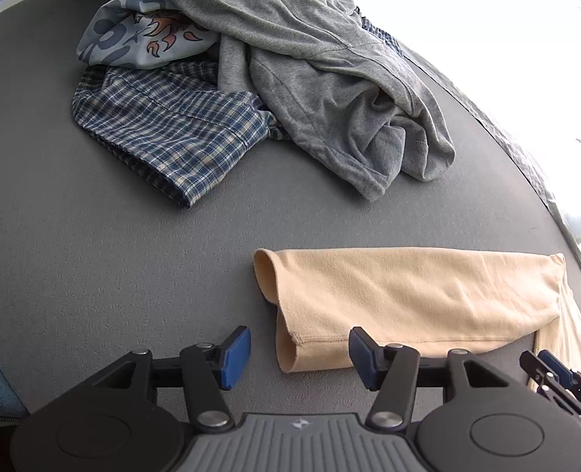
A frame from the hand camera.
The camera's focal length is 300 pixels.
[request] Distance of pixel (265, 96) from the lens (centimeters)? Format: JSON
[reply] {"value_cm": 23.2}
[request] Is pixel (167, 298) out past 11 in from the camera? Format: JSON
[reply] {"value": false}
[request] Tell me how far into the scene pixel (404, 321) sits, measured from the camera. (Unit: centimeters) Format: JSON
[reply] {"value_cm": 20.3}
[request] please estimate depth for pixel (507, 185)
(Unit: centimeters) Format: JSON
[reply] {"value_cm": 40.7}
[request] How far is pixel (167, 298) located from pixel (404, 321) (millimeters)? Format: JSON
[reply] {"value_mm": 166}
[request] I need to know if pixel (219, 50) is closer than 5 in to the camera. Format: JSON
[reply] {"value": false}
